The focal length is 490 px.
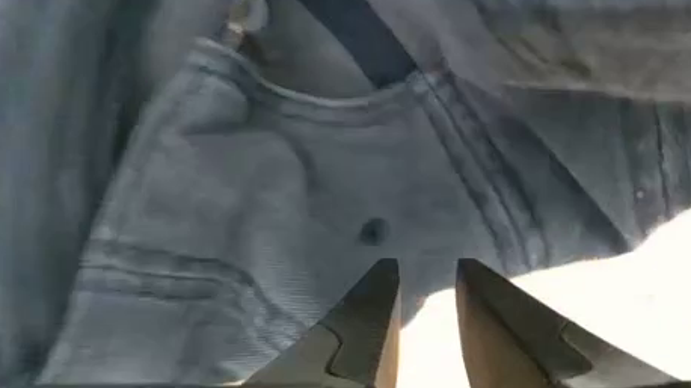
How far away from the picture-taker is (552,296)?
0.735ft

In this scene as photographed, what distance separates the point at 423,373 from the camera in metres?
0.24

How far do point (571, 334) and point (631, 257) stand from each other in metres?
0.18

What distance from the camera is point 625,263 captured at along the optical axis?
0.22m

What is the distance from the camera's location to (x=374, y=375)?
0.199 ft

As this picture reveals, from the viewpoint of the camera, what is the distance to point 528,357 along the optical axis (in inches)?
2.53

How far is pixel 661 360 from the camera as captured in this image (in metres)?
0.21

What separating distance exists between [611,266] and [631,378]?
186mm

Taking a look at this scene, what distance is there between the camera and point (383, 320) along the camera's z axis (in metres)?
0.07

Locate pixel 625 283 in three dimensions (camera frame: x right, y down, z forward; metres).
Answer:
(0.130, 0.041, 0.215)

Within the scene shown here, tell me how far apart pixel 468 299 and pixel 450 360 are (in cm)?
15.9

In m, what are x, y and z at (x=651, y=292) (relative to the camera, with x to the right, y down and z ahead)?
(0.140, 0.045, 0.211)

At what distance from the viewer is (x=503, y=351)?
74mm

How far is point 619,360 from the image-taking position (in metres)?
0.06

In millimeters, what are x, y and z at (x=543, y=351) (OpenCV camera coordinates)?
(27, 21, 63)
